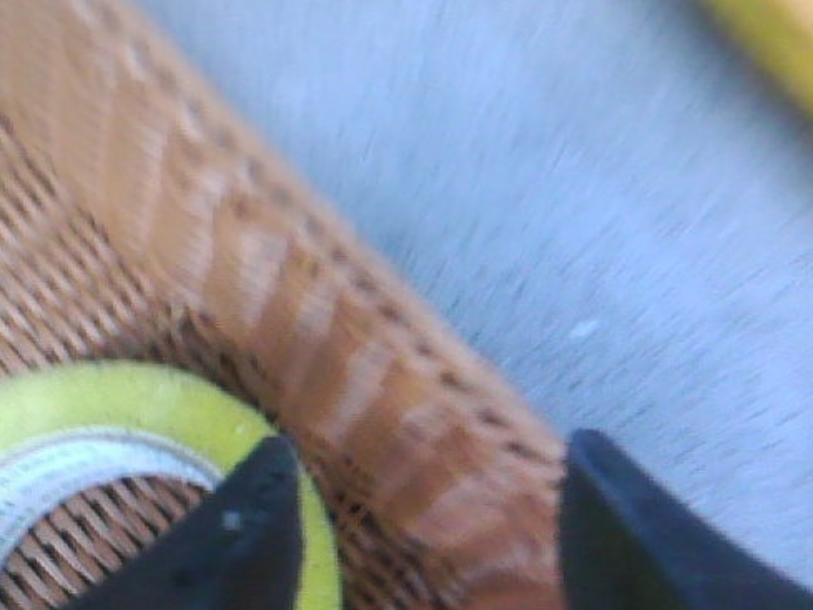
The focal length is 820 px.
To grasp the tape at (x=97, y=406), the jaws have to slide left.
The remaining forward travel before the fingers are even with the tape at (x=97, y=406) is 0.068 metres.
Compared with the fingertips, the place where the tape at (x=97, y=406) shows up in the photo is higher.
